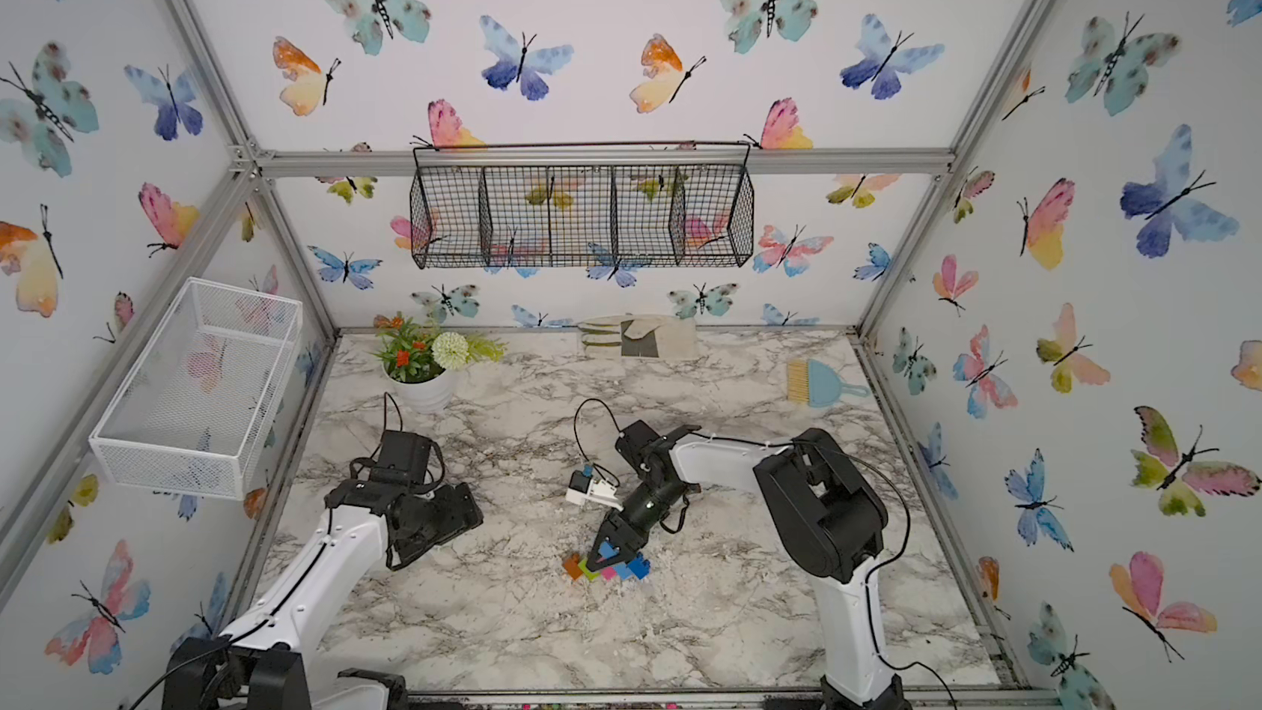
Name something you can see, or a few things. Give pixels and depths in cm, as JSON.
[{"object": "beige folded cloth stack", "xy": [671, 337], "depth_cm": 122.6}]
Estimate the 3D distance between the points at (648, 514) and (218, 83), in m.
0.91
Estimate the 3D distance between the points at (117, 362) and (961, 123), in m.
1.26
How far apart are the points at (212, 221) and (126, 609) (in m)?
0.54
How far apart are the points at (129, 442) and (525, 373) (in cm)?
68.8
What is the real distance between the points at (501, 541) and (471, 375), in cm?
36.7
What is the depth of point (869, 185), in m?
1.01
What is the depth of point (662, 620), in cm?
85.1
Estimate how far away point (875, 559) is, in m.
0.58
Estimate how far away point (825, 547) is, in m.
0.54
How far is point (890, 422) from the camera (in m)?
1.11
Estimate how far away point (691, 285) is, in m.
1.19
